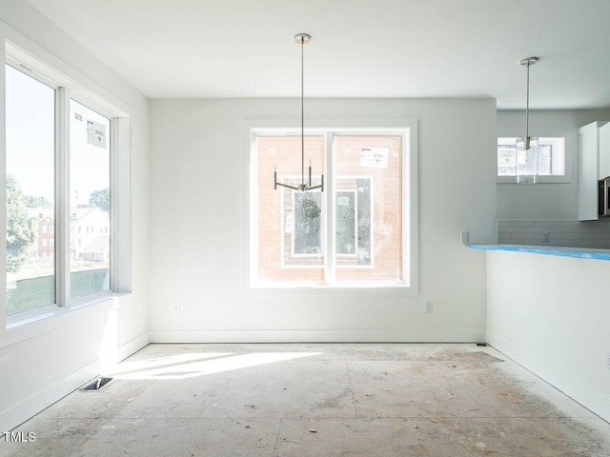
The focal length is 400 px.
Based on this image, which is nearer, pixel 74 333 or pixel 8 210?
pixel 8 210

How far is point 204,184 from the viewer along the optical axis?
443 centimetres

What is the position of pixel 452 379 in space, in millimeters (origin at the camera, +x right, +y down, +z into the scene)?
(1229, 1261, 3336)

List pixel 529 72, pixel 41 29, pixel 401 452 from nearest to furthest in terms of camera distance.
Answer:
1. pixel 401 452
2. pixel 41 29
3. pixel 529 72

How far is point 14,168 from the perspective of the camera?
2.66 metres

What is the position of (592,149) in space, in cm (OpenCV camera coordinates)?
(336, -92, 467)

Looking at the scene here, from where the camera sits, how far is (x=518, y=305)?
3.75 metres

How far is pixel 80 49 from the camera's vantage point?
10.4 feet

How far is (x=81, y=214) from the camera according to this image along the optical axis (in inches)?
136

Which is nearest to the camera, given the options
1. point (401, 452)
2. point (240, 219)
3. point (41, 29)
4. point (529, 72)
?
point (401, 452)

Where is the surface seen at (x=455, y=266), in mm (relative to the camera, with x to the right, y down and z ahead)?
(1667, 418, 4438)

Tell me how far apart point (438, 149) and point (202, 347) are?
3368 mm

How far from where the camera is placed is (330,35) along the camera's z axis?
2.99m

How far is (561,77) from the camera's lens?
149 inches

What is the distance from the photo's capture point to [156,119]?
4.44m

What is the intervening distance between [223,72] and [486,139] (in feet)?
9.57

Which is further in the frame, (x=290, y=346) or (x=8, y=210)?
(x=290, y=346)

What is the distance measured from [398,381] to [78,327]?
2.61 meters

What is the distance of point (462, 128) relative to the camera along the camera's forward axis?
4453 mm

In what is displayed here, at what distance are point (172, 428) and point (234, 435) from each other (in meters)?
0.42

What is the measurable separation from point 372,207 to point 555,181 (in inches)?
91.8

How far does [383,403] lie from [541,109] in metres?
4.06
